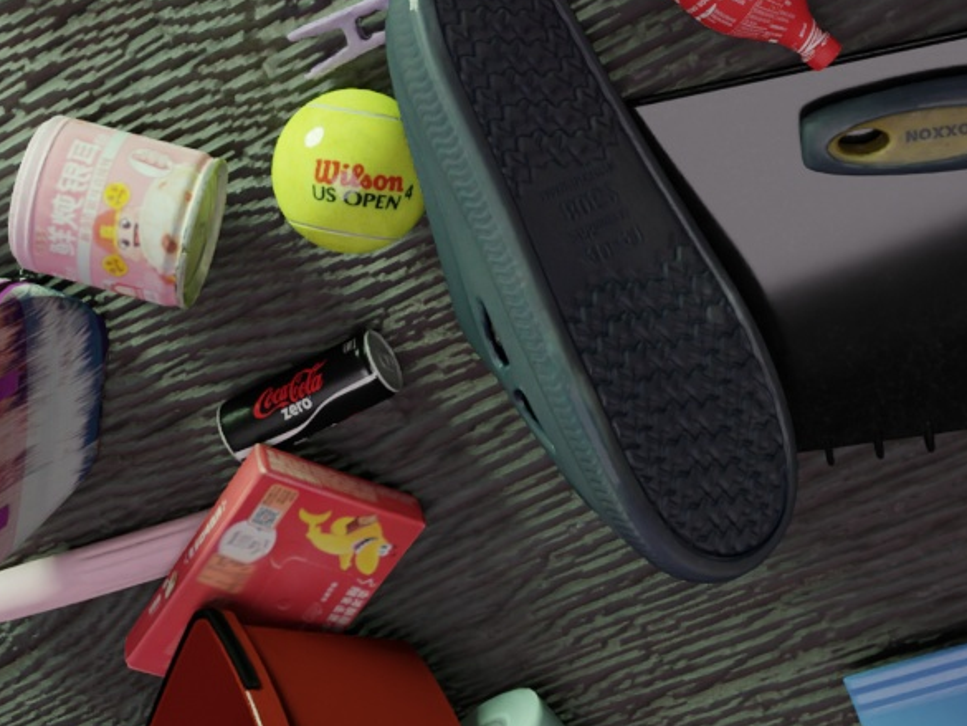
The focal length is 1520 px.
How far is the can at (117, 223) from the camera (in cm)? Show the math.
Endpoints: (13, 185), (218, 238)
Physical size ≈ 8.9 cm
Size in pixels = √((218 - 13)² + (238 - 185)²) = 212 px
Depth = focal length × physical size / size in pixels = 1520 × 8.9 / 212 = 63.8 cm
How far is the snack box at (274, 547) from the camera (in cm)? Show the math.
Endpoints: (301, 458), (156, 675)
Physical size ≈ 12.2 cm
Size in pixels = √((301 - 156)² + (675 - 458)²) = 261 px
Depth = focal length × physical size / size in pixels = 1520 × 12.2 / 261 = 71.0 cm
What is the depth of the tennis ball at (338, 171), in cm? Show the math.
Endpoints: (346, 88), (346, 254)
Physical size ≈ 6.7 cm
Size in pixels = 254 - 88 = 166 px
Depth = focal length × physical size / size in pixels = 1520 × 6.7 / 166 = 61.3 cm
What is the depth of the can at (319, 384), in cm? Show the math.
Endpoints: (221, 439), (395, 353)
Physical size ≈ 8.7 cm
Size in pixels = √((395 - 221)² + (439 - 353)²) = 194 px
Depth = focal length × physical size / size in pixels = 1520 × 8.7 / 194 = 68.2 cm
